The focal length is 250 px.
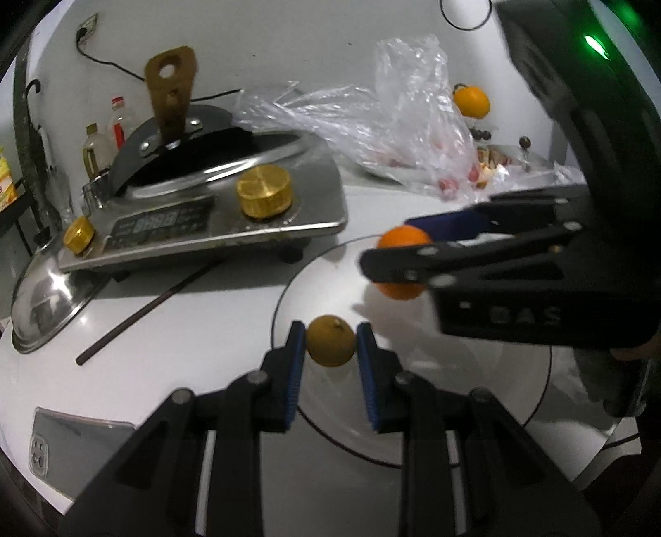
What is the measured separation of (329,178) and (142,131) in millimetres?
320

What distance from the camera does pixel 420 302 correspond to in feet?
0.587

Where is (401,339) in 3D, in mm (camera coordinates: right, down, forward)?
(47, 47, 156)

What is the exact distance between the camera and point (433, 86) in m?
0.285

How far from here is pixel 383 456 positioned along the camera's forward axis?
80 millimetres

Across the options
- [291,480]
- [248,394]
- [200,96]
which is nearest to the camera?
[248,394]

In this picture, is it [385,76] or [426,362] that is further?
[385,76]

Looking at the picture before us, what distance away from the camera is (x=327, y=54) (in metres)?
0.441

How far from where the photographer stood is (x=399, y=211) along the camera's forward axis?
1.034 feet

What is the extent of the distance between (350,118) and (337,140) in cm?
6.8

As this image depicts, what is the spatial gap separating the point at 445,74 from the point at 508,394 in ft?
1.465

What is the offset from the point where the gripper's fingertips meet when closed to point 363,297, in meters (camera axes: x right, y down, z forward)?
(0.026, -0.012, 0.056)

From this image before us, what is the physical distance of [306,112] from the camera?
0.337 metres

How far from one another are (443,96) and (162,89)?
15.83 inches

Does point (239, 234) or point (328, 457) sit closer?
point (328, 457)

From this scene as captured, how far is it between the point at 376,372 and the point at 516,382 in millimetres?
101

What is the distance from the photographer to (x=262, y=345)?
16.6cm

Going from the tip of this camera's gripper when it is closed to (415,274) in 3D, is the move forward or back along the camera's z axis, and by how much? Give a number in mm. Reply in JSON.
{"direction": "back", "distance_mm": 28}

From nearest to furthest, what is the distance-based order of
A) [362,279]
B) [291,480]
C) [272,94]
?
[291,480], [362,279], [272,94]

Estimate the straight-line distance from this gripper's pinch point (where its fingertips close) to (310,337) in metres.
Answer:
0.019

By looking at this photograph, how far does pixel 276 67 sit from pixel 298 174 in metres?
0.454

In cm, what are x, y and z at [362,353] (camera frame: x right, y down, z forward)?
(1.4, 3.5, 9.7)

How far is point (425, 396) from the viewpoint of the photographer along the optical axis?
0.214 feet

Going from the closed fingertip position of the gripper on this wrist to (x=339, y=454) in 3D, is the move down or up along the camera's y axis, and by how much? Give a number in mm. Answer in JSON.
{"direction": "down", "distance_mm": 63}

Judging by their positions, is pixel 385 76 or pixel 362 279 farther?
pixel 385 76

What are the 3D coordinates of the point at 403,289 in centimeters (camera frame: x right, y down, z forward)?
(4.0, 1.2, 13.3)

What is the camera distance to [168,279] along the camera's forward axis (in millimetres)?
227
